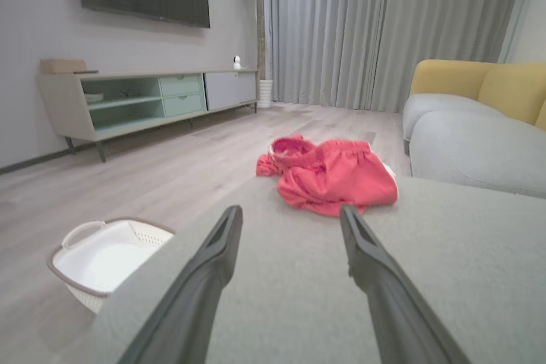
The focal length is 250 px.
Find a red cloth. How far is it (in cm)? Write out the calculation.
Position in the image: (335, 173)
Endpoints: (324, 214), (331, 140)
Span in pixels = √((331 − 324)² + (214 − 140)²) = 74 px
Real span ≈ 11.3 cm
Distance from the camera = focal length × real span / span in pixels = 250 × 11.3 / 74 = 38.2 cm
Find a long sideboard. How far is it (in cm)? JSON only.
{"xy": [151, 100], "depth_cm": 182.5}
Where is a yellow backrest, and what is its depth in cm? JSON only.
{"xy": [517, 84], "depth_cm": 159.1}
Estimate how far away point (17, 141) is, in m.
1.372
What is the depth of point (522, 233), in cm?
31.4
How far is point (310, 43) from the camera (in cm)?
354.9
